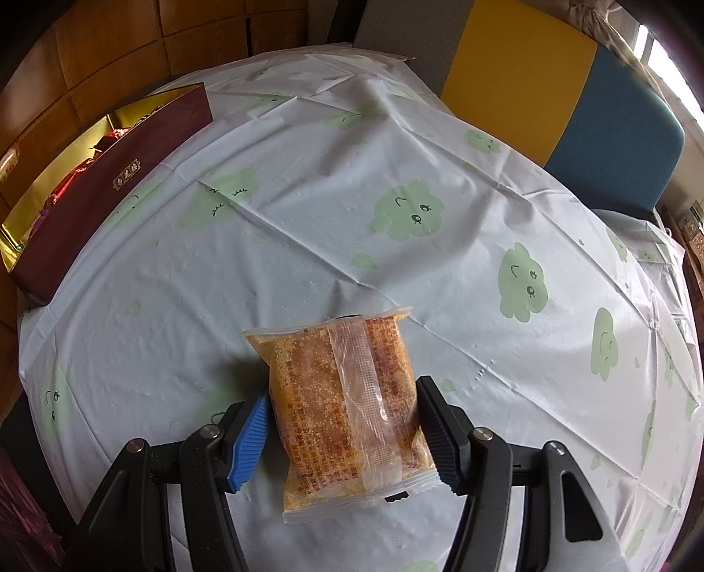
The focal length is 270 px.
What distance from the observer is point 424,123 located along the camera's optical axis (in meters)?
0.243

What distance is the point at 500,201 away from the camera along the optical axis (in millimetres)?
193

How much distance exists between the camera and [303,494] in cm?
8.9

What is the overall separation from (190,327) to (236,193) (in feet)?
0.343

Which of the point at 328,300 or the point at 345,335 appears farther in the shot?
the point at 328,300

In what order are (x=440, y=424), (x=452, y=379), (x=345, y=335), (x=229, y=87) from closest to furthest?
(x=440, y=424)
(x=345, y=335)
(x=452, y=379)
(x=229, y=87)

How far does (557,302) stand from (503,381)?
3.38 inches

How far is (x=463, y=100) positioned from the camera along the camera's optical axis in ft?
1.849

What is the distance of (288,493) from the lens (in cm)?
9.1

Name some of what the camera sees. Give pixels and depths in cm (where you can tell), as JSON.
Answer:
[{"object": "bench", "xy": [521, 81]}, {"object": "orange cake pack", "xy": [343, 414], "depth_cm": 9.7}]

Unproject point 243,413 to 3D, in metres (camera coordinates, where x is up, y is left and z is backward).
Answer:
(-0.038, 0.036, -0.086)

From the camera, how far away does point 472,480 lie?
0.060 m

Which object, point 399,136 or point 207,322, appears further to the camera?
point 399,136

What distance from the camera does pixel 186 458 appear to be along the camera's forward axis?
60 millimetres

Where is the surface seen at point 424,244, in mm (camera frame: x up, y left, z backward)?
(40, -50, -165)

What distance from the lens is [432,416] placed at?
0.293 feet

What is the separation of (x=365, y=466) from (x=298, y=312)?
0.083 metres

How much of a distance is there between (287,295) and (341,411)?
0.072m
